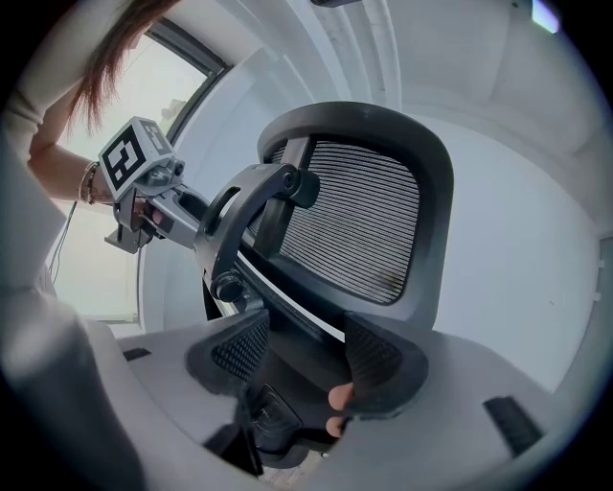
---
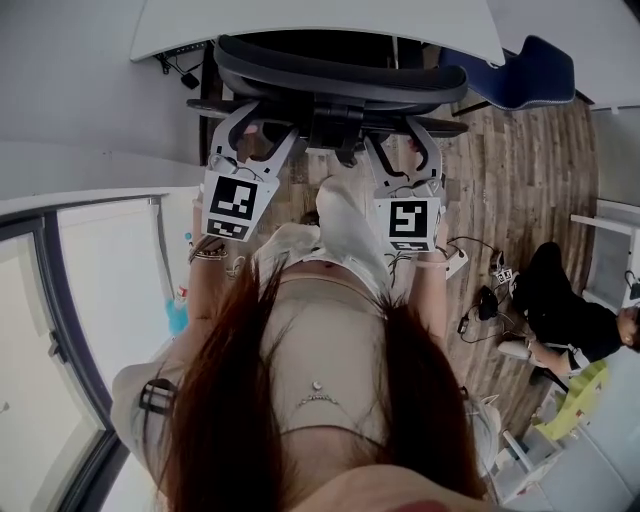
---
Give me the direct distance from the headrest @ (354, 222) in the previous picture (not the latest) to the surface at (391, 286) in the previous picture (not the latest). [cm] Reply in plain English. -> My estimate is 5.8 cm.
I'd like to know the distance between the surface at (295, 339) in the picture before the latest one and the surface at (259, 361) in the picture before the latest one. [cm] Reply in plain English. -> Somewhere around 2.8 cm.
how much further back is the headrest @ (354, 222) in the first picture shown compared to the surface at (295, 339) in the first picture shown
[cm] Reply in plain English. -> The headrest @ (354, 222) in the first picture shown is 2.2 cm farther back.
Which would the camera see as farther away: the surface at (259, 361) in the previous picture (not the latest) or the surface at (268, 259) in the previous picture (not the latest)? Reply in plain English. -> The surface at (268, 259) in the previous picture (not the latest) is further.
